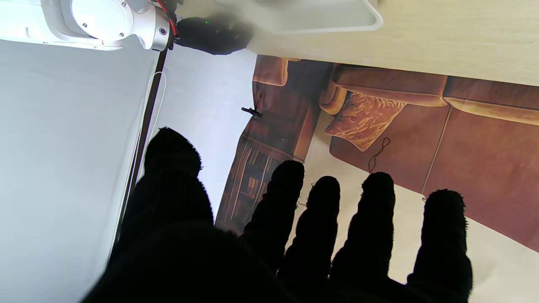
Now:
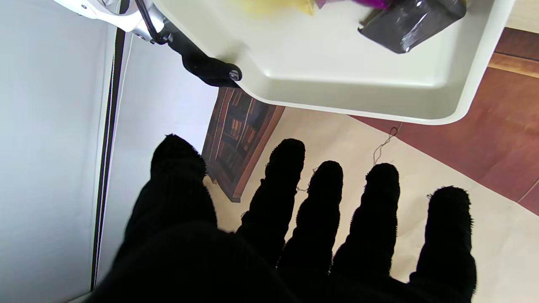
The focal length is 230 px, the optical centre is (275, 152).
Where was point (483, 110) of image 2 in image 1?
[512, 162]
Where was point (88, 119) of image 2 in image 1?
[111, 183]
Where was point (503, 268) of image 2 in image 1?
out of view
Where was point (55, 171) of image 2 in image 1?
[73, 237]
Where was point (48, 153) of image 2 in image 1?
[69, 219]
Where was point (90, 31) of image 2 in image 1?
[123, 105]
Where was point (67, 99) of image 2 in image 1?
[94, 166]
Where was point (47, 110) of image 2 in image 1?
[74, 177]
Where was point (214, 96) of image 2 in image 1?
[231, 155]
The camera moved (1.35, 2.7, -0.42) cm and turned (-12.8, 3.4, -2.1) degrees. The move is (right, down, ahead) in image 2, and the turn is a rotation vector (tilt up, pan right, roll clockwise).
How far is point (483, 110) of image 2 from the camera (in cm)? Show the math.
In image 1: (512, 162)
Lens distortion: small
Without the rotation = (512, 162) rotated by (12.8, -3.4, 2.1) degrees = (488, 119)
Disparity in y = 119 - 110 = 9 px, too small to triangulate
Depth ≈ 56.3 cm
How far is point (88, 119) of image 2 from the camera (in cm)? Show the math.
In image 1: (111, 183)
Lens distortion: small
Without the rotation = (111, 183) rotated by (12.8, -3.4, 2.1) degrees = (90, 125)
Disparity in y = 125 - 119 = 6 px, too small to triangulate
Depth ≈ 83.2 cm
